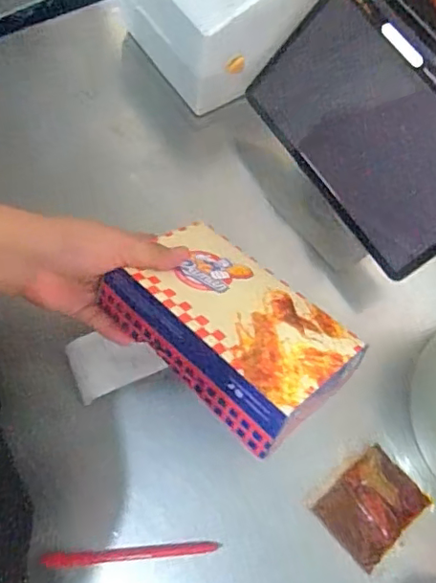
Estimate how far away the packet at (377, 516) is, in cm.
50.6
